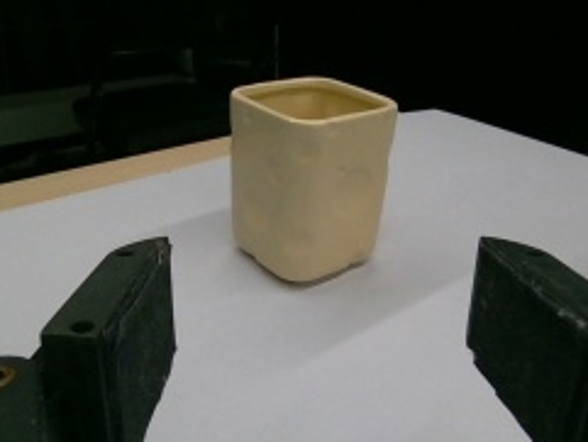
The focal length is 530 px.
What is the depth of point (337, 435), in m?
0.25
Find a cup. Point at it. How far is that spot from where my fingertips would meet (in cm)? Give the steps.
Where the fingertips would meet: pixel (335, 285), depth: about 11.2 cm
Cup: pixel (311, 123), depth: about 28.1 cm
Ahead = object depth - fingertip depth = 28.1 - 11.2 = 16.9 cm
Right of the fingertips: about 0.2 cm
Down from the fingertips: about -8.3 cm
Straight-line distance = sqrt(ahead^2 + right^2 + down^2) = sqrt(16.9^2 + 0.2^2 + (-8.3)^2) = 18.8 cm
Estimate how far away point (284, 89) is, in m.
0.35
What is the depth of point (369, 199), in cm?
33.3
